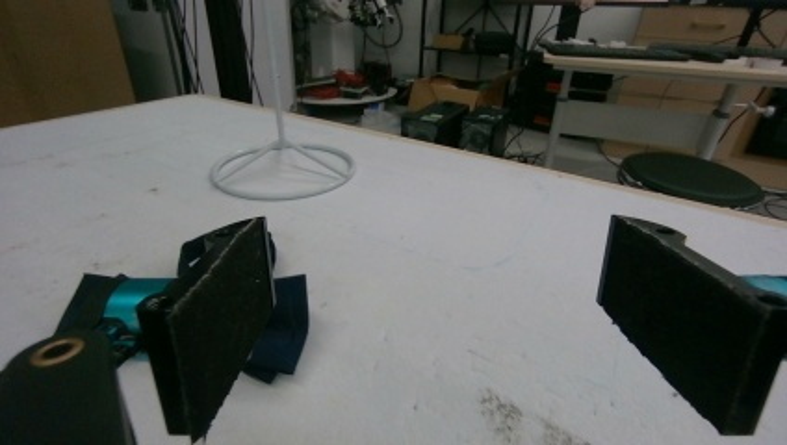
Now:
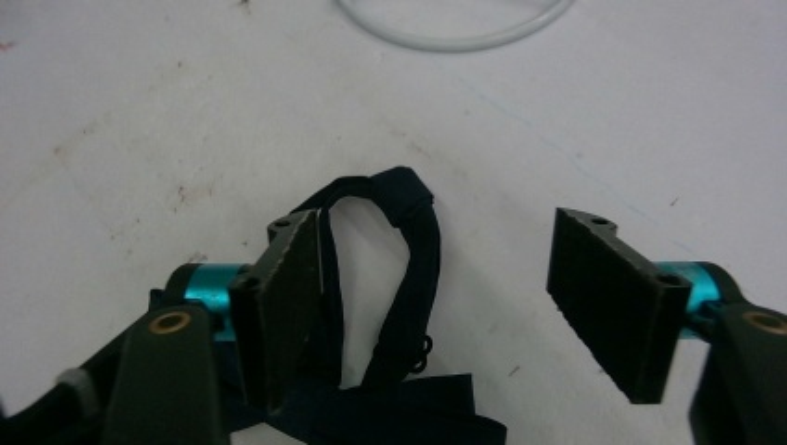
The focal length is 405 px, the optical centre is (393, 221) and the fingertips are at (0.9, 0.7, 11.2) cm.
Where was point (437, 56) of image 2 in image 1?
[277, 202]
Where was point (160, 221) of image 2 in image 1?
[75, 280]
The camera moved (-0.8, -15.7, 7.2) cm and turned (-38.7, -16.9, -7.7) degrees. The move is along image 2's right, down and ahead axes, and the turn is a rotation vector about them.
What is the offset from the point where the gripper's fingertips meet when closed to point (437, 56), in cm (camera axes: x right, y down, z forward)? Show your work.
In image 1: (277, 202)
Lens distortion: small
Corrected for the turn = (277, 202) rotated by (38.7, 16.9, 7.7) degrees = (414, -141)
Parallax in y = -141 - 56 = -197 px
Pixels from centre = -141 - 221 = -362 px
Depth = (focal length · move down - pixels from centre · move ahead) / parallax = (405 · (-15.7) - (-362) · 7.2) / (-197) = (-6358.5 - (-2606.4)) / (-197) = -3752.1 / (-197) = 19.0 cm
Right of the camera = (x - centre x) · depth / focal length = (437 - 393) · 19.0 / 405 = 2.1 cm
Down from the camera = (y - centre y) · depth / focal length = (56 - 221) · 19.0 / 405 = -7.7 cm
Offset = (right, down, depth) - fingertips = (2.1, -7.7, 19.0) - (0.9, 0.7, 11.2) = (1.2, -8.4, 7.8) cm
Is that point where the fingertips would close? no
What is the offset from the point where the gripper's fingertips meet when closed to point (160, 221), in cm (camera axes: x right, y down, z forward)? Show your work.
In image 1: (75, 280)
Lens distortion: small
Corrected for the turn = (75, 280) rotated by (38.7, 16.9, 7.7) degrees = (217, -41)
Parallax in y = -41 - 221 = -262 px
Pixels from centre = -41 - 221 = -262 px
Depth = (focal length · move down - pixels from centre · move ahead) / parallax = (405 · (-15.7) - (-262) · 7.2) / (-262) = (-6358.5 - (-1886.4)) / (-262) = -4472.1 / (-262) = 17.1 cm
Right of the camera = (x - centre x) · depth / focal length = (160 - 393) · 17.1 / 405 = -9.8 cm
Down from the camera = (y - centre y) · depth / focal length = (221 - 221) · 17.1 / 405 = 0.0 cm
Offset = (right, down, depth) - fingertips = (-9.8, 0.0, 17.1) - (0.9, 0.7, 11.2) = (-10.7, -0.7, 5.9) cm
Is that point where the fingertips would close? no
